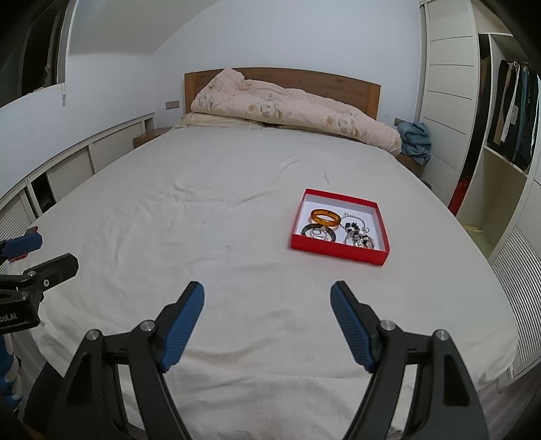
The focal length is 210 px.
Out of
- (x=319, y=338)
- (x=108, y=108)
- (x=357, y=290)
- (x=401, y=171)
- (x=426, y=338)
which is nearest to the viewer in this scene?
(x=426, y=338)

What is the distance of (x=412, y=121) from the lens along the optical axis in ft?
4.950

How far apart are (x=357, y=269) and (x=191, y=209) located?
42.1cm

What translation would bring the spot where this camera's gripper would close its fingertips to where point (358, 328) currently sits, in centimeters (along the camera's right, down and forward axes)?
(3.7, 0.6, -5.5)

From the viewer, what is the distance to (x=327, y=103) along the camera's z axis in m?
1.414

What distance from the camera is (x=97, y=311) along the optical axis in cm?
25.3

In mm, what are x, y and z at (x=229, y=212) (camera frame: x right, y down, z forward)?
(-96, -38, 510)

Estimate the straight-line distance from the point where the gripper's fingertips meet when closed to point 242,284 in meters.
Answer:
0.224

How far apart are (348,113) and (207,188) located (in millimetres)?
1257

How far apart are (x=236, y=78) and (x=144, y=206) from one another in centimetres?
153.2

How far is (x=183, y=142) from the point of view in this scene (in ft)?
3.546

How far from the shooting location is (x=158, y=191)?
59.4 centimetres

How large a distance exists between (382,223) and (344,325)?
423 millimetres

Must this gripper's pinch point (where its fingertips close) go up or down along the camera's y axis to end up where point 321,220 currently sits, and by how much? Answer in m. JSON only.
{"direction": "up", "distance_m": 0.052}

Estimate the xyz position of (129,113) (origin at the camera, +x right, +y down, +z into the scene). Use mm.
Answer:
(-1309, -1085, 1426)

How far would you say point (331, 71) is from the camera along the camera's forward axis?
1.392 metres

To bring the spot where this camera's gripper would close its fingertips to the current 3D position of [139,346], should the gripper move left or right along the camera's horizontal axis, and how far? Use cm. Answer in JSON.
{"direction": "left", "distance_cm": 5.0}

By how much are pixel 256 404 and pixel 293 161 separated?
813 mm

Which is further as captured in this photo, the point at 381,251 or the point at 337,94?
the point at 337,94

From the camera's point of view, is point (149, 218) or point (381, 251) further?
point (149, 218)

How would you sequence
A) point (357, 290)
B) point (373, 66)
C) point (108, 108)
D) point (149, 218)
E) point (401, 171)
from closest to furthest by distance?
point (357, 290) < point (149, 218) < point (401, 171) < point (108, 108) < point (373, 66)

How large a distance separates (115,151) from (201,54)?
1209 mm

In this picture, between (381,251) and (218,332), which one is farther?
(381,251)

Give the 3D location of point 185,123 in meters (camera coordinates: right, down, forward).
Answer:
(-0.664, -0.846, 1.443)

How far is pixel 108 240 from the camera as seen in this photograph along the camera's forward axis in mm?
400

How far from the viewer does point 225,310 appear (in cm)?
29.8

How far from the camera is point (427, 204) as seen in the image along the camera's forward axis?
629 mm
